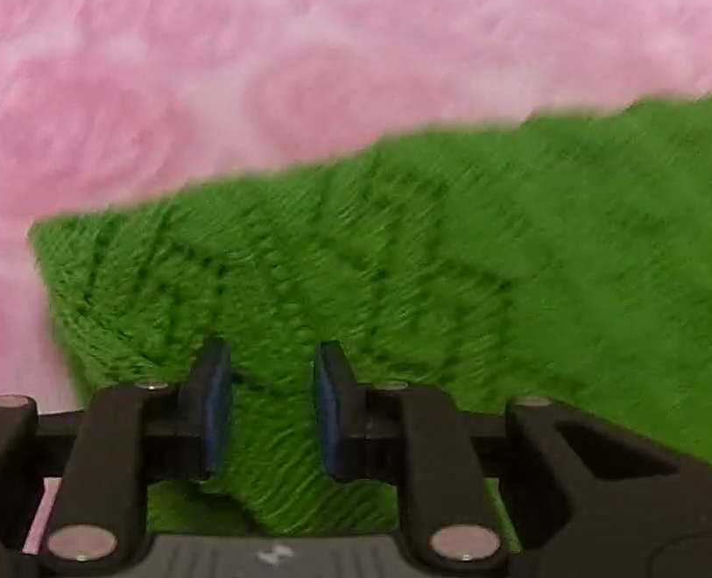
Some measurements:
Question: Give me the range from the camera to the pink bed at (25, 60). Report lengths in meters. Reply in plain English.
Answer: Roughly 0.330 m.

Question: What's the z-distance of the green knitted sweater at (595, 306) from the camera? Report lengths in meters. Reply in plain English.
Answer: Roughly 0.221 m.

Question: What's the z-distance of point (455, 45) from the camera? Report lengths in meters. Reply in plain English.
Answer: Point (455, 45) sits about 0.408 m away.

